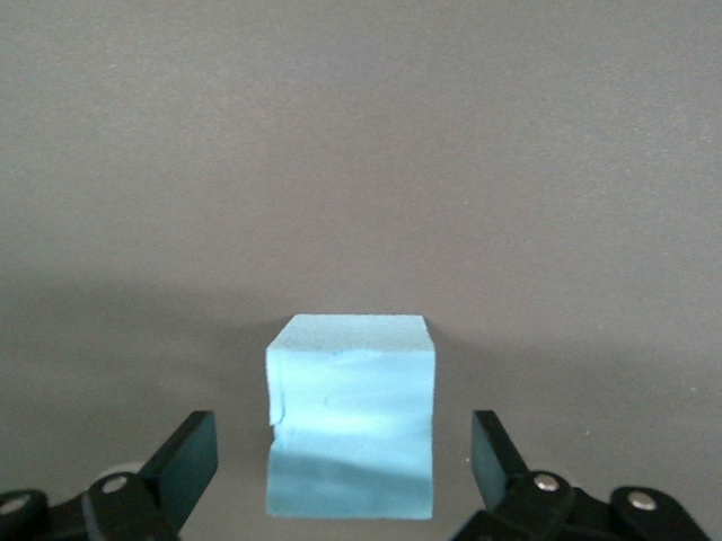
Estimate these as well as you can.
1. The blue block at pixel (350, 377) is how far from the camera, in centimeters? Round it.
14 cm, roughly.
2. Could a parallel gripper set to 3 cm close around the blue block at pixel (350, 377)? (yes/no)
No.
